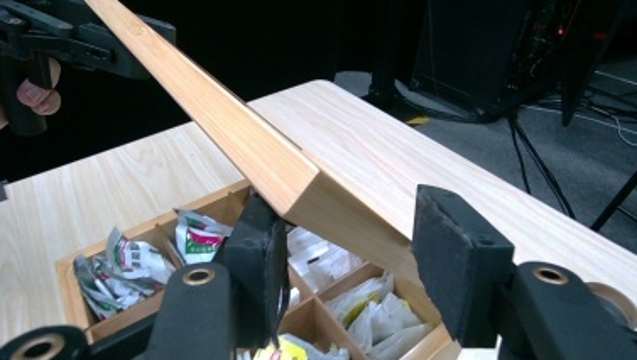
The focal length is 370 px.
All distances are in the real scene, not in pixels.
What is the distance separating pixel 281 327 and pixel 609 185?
1.608 meters

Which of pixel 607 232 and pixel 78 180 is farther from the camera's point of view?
pixel 607 232

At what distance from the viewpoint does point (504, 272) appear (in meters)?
0.068

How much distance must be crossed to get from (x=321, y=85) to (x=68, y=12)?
46.6cm

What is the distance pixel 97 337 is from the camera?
0.246 m

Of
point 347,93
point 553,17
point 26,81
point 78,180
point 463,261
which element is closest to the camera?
point 463,261

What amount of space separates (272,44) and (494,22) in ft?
2.937

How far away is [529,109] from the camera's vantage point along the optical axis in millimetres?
1835

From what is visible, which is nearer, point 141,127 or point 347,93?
point 347,93

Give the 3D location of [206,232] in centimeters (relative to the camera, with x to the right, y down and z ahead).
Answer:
(-9.6, 4.5, 31.6)

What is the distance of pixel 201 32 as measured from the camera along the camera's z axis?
112.0 centimetres

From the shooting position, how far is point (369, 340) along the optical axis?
0.236m

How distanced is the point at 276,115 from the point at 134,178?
0.234 m

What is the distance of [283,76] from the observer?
1.425 metres

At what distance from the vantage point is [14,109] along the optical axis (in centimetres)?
27.4

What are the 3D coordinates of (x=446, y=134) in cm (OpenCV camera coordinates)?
(58.5, -20.8, 167.9)

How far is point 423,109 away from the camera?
179.2 centimetres

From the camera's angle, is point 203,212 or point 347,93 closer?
point 203,212

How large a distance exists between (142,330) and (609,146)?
200.3 cm

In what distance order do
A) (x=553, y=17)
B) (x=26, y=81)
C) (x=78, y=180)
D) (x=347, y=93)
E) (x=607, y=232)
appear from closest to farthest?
(x=26, y=81), (x=78, y=180), (x=347, y=93), (x=607, y=232), (x=553, y=17)

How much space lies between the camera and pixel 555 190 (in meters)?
1.361

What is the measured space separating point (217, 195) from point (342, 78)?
1662mm

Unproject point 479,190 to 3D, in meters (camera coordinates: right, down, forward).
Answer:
(0.199, 0.013, 0.455)
